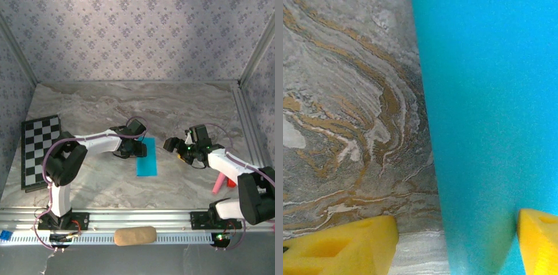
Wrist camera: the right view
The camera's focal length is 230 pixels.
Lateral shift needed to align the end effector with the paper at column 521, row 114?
Around 2.8 cm right.

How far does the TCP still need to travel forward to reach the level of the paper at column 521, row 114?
Looks like 2.0 cm.

